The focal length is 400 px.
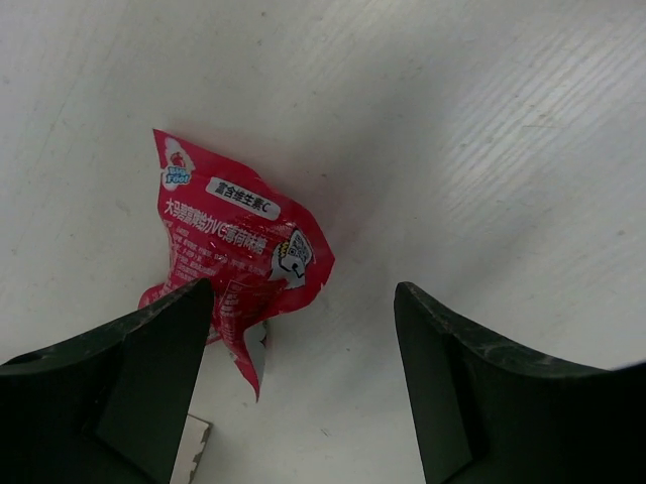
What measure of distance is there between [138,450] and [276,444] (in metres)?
0.141

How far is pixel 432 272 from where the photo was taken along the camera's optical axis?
0.158 m

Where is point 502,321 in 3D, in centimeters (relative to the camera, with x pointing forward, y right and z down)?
(16.3, 7.7, 3.1)

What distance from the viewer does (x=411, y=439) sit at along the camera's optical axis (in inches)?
7.84

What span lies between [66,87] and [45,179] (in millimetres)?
43

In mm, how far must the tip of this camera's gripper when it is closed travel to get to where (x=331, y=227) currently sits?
28

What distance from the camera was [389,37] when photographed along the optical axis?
126 mm

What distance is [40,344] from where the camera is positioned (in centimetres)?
21.2

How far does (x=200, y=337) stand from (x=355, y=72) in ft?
0.345

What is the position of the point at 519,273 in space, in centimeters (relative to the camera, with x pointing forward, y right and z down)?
(15.3, 7.9, 1.1)

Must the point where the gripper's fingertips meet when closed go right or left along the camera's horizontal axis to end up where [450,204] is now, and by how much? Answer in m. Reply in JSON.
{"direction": "right", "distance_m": 0.055}

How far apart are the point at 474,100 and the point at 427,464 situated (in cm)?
11.2

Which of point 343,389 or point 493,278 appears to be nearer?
point 493,278

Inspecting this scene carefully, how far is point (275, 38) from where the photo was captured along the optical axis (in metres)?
0.131

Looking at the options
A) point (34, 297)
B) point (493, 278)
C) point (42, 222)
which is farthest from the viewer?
point (34, 297)

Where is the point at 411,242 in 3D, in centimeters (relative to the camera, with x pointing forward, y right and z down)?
(15.4, 3.7, -0.1)

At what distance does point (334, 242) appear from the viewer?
159 mm

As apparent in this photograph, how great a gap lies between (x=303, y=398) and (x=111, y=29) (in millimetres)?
177

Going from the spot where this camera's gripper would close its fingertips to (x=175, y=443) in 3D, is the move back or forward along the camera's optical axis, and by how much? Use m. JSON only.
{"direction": "back", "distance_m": 0.035}

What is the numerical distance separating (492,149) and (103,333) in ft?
0.428

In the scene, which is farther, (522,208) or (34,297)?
(34,297)

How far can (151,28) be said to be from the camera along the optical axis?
0.445ft

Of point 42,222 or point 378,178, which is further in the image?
point 42,222

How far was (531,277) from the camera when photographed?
0.153 metres

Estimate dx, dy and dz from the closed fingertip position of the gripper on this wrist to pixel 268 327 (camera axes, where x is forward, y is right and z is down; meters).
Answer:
(0.034, -0.016, 0.021)

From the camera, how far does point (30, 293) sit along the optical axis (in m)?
0.197

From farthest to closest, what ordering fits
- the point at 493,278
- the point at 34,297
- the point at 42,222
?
the point at 34,297 > the point at 42,222 > the point at 493,278
